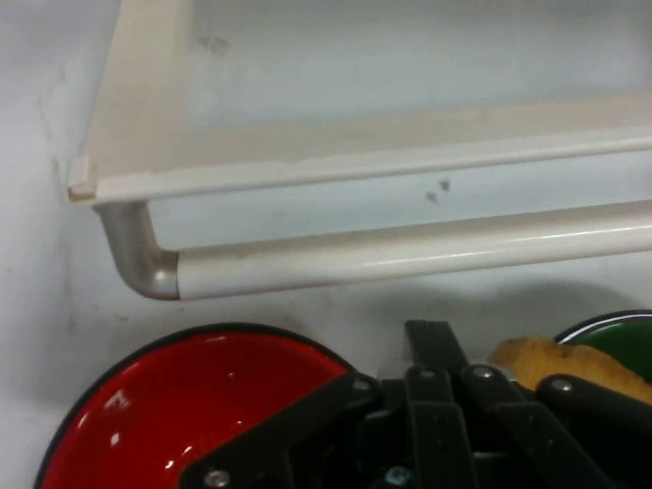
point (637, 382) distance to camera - 28.1 cm
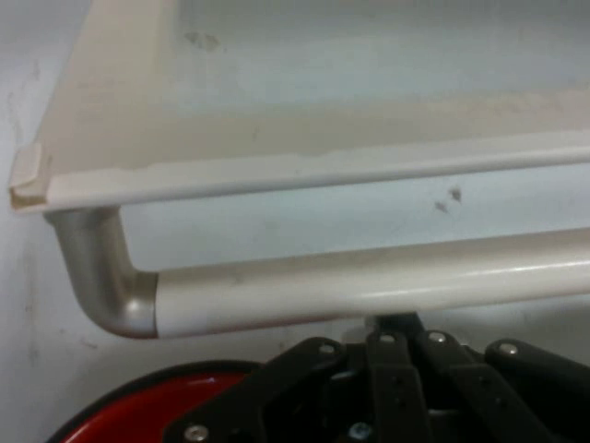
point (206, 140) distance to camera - 14.8 cm
